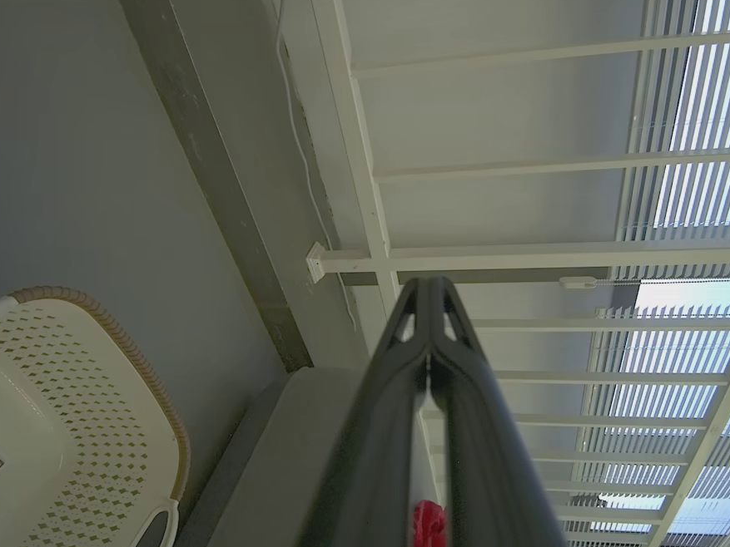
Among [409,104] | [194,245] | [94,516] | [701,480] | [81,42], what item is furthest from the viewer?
[701,480]

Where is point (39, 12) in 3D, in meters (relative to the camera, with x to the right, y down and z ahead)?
(-0.359, -0.288, 0.461)

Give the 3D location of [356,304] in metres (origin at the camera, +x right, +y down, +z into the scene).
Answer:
(-0.022, 0.094, 1.241)

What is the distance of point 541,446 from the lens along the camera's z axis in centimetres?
136.4

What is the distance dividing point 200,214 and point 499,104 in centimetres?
64.3

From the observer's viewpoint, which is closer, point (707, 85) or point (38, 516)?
point (38, 516)

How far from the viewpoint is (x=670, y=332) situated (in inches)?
37.13

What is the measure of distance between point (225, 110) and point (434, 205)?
0.55 meters

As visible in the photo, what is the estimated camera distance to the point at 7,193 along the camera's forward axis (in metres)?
0.44

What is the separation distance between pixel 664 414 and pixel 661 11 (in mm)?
1085

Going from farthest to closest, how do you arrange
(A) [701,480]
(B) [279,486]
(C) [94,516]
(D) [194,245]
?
(A) [701,480], (D) [194,245], (B) [279,486], (C) [94,516]

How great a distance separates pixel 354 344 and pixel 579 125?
0.82 metres

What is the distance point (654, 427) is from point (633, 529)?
942 millimetres

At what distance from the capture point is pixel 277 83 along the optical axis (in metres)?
0.81

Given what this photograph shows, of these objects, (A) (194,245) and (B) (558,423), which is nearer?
(A) (194,245)

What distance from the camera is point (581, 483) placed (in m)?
1.46

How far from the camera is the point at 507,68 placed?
2.627 feet

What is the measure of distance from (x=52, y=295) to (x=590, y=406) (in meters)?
1.32

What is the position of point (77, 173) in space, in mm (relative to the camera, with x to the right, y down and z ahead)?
(-339, -119, 508)

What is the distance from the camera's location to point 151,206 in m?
0.61

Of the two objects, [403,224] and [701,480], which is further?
[701,480]

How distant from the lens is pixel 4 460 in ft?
1.40

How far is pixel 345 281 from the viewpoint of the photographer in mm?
1145
